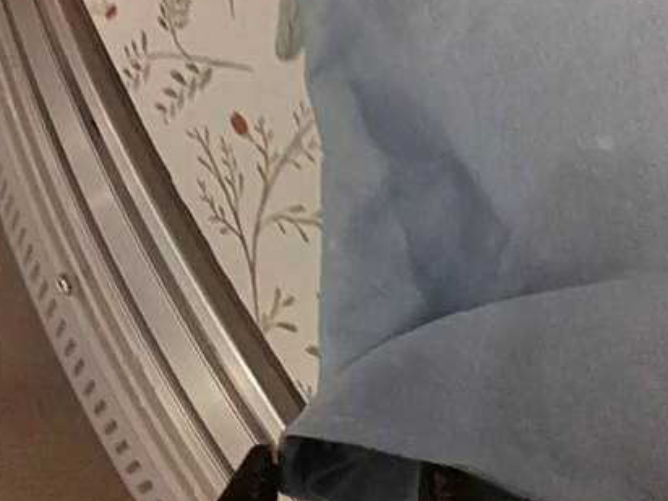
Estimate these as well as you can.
Prompt: Would the gripper have to move left or right to meet the shirt at (550,119)? Reply in plain English.
Response: With respect to the fingers, the shirt at (550,119) is located on the right.

Prompt: How far into the scene is the shirt at (550,119), counting from the camera? Reply in plain English.
Response: The shirt at (550,119) appears at a camera distance of 11.4 cm.

Prompt: From the fingertips, how far forward (along the gripper axis) is the metal rail at (65,282)? Reply in plain English.
Response: Measured along the approach axis, the fingertips are short of the metal rail at (65,282) by 13.0 cm.

Prompt: Looking at the gripper, is the metal rail at (65,282) off to its left or its right? Reply in plain English.
Response: To reach the metal rail at (65,282), the hand has to go left.

